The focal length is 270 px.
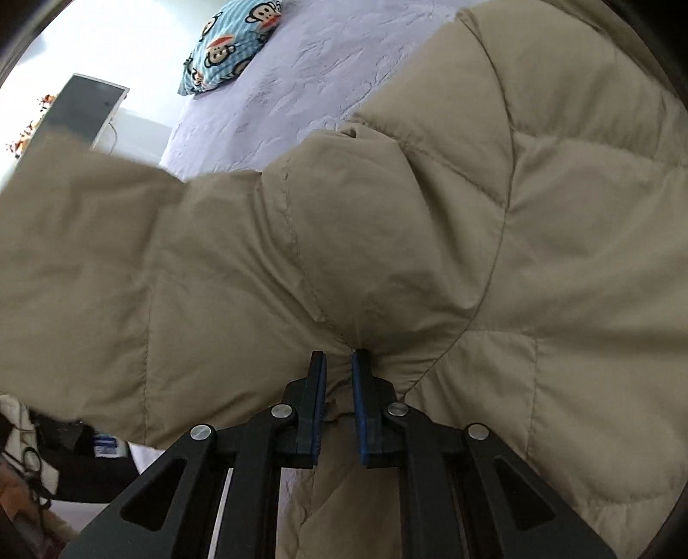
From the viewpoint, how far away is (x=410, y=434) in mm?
61

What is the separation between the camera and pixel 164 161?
0.495 m

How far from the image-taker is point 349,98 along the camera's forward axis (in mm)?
138

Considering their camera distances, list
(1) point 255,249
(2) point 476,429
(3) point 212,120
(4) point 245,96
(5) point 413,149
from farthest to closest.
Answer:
1. (3) point 212,120
2. (4) point 245,96
3. (1) point 255,249
4. (5) point 413,149
5. (2) point 476,429

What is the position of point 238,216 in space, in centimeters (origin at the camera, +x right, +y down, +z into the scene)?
(-4.5, -3.7, 11.0)

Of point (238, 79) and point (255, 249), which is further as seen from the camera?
point (238, 79)

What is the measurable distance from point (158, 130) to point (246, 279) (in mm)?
1584

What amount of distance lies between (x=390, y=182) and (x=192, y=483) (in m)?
0.102

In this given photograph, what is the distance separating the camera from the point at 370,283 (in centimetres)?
8.9

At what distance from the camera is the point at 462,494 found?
0.172 feet

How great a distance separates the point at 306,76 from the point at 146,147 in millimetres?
1414

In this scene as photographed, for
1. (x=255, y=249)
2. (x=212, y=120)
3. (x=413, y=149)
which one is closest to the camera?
(x=413, y=149)

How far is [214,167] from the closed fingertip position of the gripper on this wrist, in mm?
243

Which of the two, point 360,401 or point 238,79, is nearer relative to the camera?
point 360,401

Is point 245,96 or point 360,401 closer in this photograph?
point 360,401

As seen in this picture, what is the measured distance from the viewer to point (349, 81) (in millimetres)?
143

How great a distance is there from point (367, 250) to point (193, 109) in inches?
27.64

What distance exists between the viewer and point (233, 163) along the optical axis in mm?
208

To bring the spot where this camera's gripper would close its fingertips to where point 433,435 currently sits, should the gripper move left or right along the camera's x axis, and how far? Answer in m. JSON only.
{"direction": "right", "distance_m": 0.023}

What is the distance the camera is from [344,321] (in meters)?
0.098

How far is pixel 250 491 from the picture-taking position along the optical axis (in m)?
0.045

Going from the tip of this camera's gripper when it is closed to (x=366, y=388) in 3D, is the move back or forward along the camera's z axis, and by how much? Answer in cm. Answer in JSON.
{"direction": "back", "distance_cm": 5.0}

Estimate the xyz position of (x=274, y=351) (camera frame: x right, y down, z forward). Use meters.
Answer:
(-0.025, 0.021, 0.102)

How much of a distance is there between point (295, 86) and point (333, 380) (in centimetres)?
23.9

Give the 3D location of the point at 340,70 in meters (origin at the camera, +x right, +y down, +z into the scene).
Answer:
(0.001, -0.175, 0.152)

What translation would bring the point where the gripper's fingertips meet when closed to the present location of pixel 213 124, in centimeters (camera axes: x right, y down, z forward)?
(-18.8, -29.5, 17.8)

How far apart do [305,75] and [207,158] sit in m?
0.157
